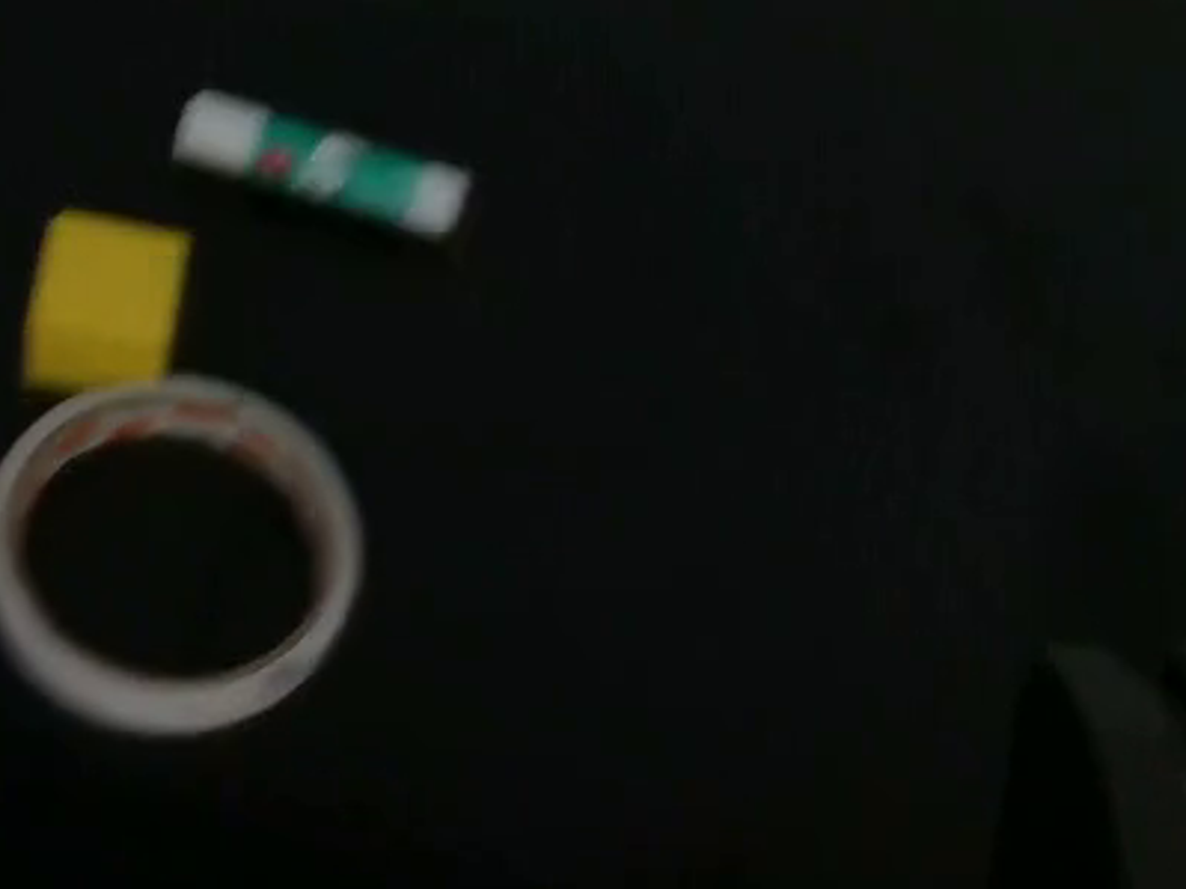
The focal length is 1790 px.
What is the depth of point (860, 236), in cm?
60.7
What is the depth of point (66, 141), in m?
0.558
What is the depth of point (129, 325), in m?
0.486
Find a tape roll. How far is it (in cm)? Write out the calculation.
Position in the image: (185, 405)
Opposite edges: (169, 382), (169, 732)
Apparent size = 732 - 382 = 350 px
Physical size ≈ 9.6 cm
Distance = focal length · physical size / apparent size = 1790 · 9.6 / 350 = 49.1 cm
